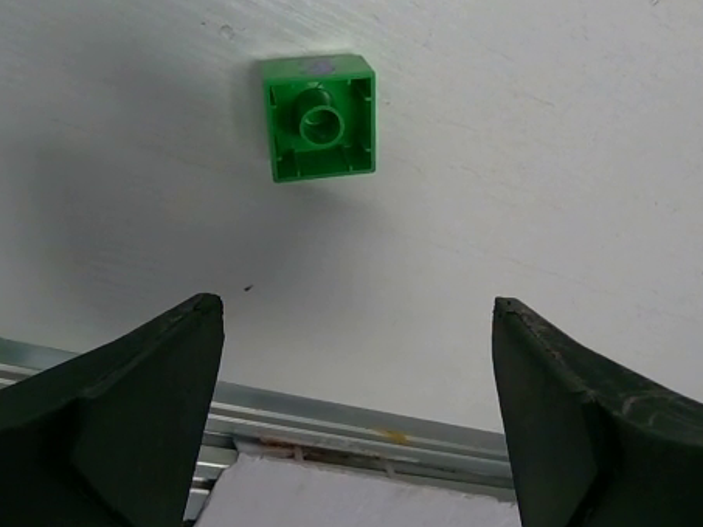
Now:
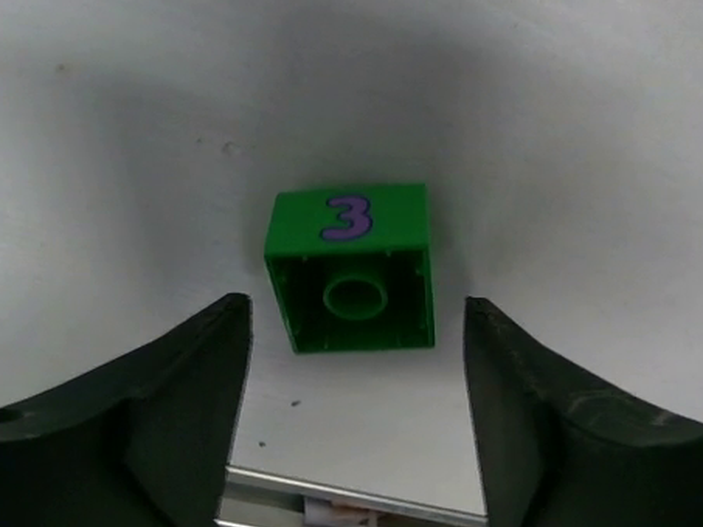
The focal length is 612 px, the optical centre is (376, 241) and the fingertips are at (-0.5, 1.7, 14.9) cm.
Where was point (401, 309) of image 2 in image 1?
[353, 136]
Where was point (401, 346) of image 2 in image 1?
[352, 171]
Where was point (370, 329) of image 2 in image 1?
[330, 155]
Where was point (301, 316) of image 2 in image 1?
[280, 150]
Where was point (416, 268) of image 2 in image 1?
[365, 97]
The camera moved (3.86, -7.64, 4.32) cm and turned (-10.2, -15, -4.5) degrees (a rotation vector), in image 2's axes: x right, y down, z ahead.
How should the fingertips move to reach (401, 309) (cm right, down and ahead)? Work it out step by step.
In image 1: (353, 136)
Lens distortion: small
Corrected for the turn = (353, 136) rotated by (10.2, 15, 4.5) degrees = (532, 19)
Parallax in y = 19 - 309 = -290 px
Pixels from centre = 19 - 241 = -222 px
Depth = (focal length * move down - pixels from centre * move ahead) / parallax = (612 * (-7.64) - (-222) * 4.32) / (-290) = (-4675.68 - (-959.04)) / (-290) = -3716.64 / (-290) = 12.8 cm
Right of the camera = (x - centre x) * depth / focal length = (401 - 376) * 12.8 / 612 = 0.5 cm
Down from the camera = (y - centre y) * depth / focal length = (309 - 241) * 12.8 / 612 = 1.4 cm
Offset = (right, down, depth) - fingertips = (0.5, 1.4, 12.8) - (-0.5, 1.7, 14.9) = (1.0, -0.3, -2.1) cm
Would closing now pinch that exact spot? no
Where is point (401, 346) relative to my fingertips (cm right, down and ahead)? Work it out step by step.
In image 1: (352, 171)
Lens distortion: small
Corrected for the turn = (352, 171) rotated by (10.2, 15, 4.5) degrees = (528, 58)
Parallax in y = 58 - 346 = -288 px
Pixels from centre = 58 - 241 = -183 px
Depth = (focal length * move down - pixels from centre * move ahead) / parallax = (612 * (-7.64) - (-183) * 4.32) / (-288) = (-4675.68 - (-790.56)) / (-288) = -3885.12 / (-288) = 13.5 cm
Right of the camera = (x - centre x) * depth / focal length = (401 - 376) * 13.5 / 612 = 0.6 cm
Down from the camera = (y - centre y) * depth / focal length = (346 - 241) * 13.5 / 612 = 2.3 cm
Offset = (right, down, depth) - fingertips = (0.6, 2.3, 13.5) - (-0.5, 1.7, 14.9) = (1.1, 0.6, -1.4) cm
Would closing now pinch that exact spot? yes
